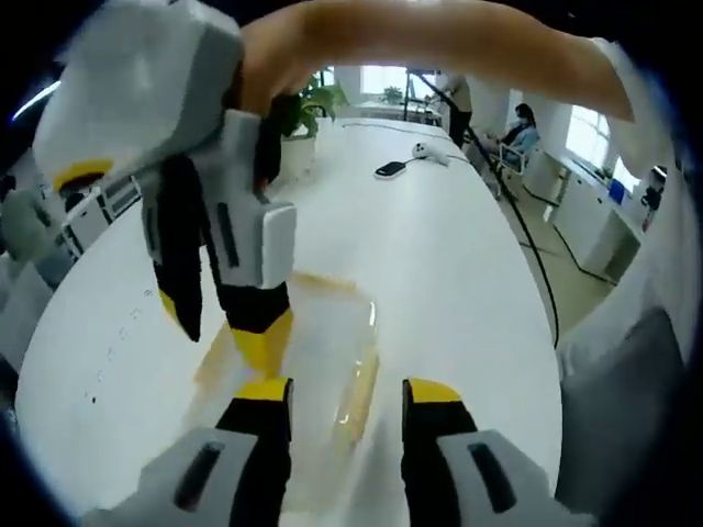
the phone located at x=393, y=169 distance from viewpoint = 53 centimetres.
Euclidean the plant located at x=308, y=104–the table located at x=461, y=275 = 46 centimetres.
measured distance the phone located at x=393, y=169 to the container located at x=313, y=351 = 48 centimetres.
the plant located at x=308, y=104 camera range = 41 centimetres.
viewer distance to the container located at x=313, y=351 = 22 centimetres.
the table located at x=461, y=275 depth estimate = 29 centimetres.
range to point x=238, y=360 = 21 centimetres.
